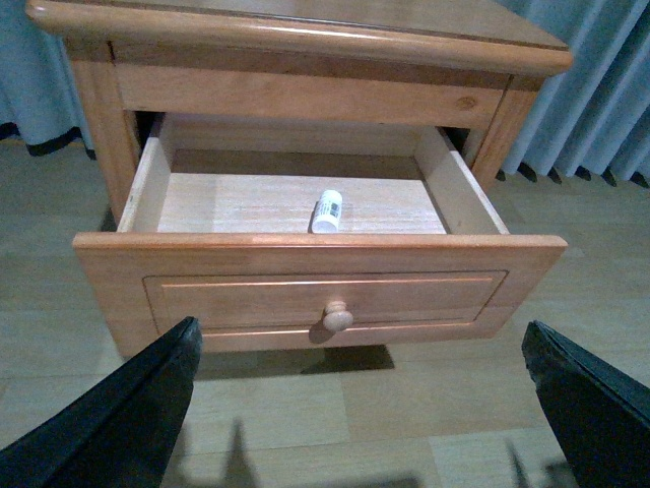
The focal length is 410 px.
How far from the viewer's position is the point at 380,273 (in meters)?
0.324

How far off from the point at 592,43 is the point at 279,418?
106.7 cm

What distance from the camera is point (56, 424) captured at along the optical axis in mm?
64

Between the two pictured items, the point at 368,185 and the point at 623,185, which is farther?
the point at 623,185

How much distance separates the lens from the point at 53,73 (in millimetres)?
947

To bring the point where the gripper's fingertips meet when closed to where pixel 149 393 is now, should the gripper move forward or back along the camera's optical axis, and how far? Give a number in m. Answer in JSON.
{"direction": "back", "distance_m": 0.026}

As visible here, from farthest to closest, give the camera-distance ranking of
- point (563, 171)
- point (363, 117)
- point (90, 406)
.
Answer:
point (563, 171), point (363, 117), point (90, 406)

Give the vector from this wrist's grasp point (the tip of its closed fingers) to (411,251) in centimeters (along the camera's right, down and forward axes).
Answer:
(5.8, -2.0, 20.7)

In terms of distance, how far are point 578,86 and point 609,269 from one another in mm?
460

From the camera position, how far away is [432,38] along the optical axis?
365 millimetres

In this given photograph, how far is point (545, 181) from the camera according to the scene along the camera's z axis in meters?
1.222

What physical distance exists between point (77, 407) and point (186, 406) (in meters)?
0.028

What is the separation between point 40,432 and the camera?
0.063m

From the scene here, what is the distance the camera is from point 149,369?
7.8cm

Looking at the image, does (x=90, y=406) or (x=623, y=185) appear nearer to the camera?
(x=90, y=406)

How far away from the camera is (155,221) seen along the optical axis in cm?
41.7

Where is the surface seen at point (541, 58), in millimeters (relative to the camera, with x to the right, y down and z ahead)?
(209, -184, 387)

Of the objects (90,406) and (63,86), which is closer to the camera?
(90,406)

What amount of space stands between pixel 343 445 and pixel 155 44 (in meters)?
0.549

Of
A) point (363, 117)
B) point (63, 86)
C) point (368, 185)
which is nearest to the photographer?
point (363, 117)

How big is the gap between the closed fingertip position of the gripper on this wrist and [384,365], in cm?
62.2

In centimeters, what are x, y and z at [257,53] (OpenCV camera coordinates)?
(-5.9, -17.2, 35.4)

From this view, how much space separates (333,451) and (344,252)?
0.402m

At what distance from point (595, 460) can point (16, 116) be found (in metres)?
1.208

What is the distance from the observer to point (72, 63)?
13.44 inches

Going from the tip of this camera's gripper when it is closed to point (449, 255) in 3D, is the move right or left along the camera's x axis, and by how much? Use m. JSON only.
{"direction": "right", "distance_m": 0.090}

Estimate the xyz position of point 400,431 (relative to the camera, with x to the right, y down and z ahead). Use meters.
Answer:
(0.116, 0.277, 0.615)
